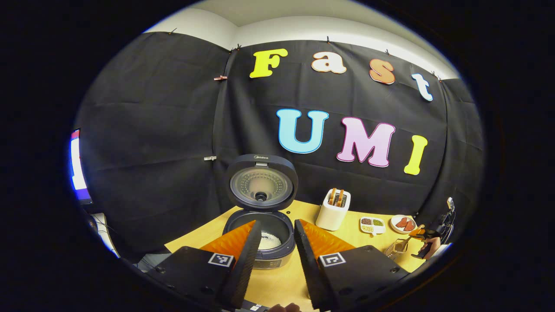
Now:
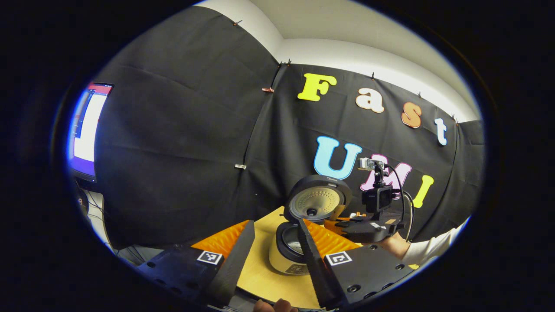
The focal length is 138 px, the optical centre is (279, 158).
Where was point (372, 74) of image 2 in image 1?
[326, 38]
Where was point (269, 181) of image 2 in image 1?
hidden
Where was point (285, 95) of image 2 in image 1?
[238, 78]
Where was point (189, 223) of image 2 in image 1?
[178, 223]
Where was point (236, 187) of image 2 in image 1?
[212, 179]
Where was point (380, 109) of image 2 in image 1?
[342, 69]
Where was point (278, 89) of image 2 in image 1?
[231, 74]
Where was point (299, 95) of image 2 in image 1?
[251, 74]
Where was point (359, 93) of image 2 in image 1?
[314, 58]
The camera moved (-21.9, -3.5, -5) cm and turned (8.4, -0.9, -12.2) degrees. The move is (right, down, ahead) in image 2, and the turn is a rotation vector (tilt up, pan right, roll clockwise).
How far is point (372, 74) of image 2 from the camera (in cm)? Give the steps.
Match in image 1: (326, 38)
Lens distortion: too large to triangulate
Depth by eye ≈ 76.3 cm
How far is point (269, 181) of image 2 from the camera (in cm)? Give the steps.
Match in image 1: hidden, so can't triangulate
Depth by eye ≈ 105.2 cm
